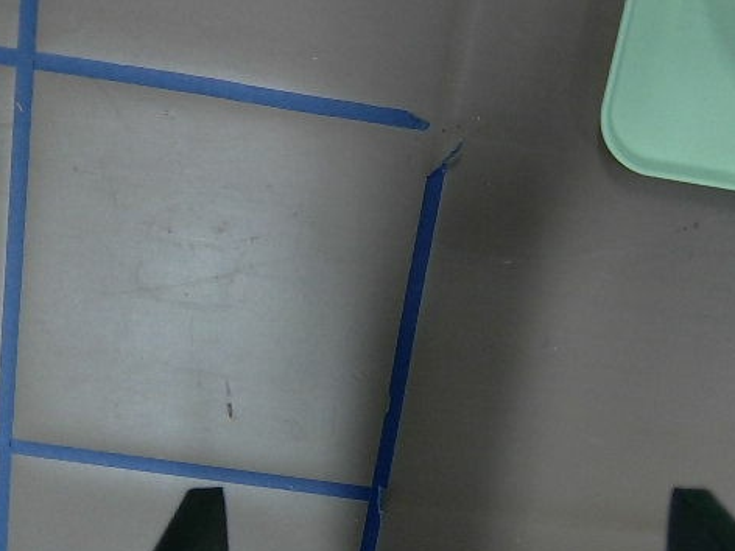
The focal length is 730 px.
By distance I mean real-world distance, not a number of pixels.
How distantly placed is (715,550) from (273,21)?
0.358m

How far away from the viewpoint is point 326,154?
423 millimetres

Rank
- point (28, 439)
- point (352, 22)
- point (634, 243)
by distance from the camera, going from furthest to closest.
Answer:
1. point (28, 439)
2. point (634, 243)
3. point (352, 22)

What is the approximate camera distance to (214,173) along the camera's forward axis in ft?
1.398

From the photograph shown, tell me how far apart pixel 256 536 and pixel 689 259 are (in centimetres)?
32.6

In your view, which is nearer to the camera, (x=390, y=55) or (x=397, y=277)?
(x=390, y=55)

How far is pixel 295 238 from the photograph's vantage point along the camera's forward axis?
435mm

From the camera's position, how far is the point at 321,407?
0.459 m

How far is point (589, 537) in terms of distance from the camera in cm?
48.0

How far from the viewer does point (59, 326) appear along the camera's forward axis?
0.448 meters

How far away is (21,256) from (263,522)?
225 mm

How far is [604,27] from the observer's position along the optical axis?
0.407 meters

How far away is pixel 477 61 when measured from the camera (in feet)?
1.350

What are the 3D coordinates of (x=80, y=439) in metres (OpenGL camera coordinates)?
(-0.182, -0.104, -0.465)

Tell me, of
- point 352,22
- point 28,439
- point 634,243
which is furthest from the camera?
point 28,439

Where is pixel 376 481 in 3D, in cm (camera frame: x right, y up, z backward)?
(0.6, -13.3, -47.0)

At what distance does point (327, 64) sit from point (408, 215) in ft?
0.322

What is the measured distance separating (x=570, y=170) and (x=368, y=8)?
0.488 feet

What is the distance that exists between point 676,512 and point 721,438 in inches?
14.55

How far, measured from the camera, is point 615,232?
17.09 inches

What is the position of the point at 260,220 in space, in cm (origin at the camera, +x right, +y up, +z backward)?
(-6.3, 3.3, -43.2)

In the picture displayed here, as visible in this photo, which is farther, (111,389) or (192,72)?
(111,389)
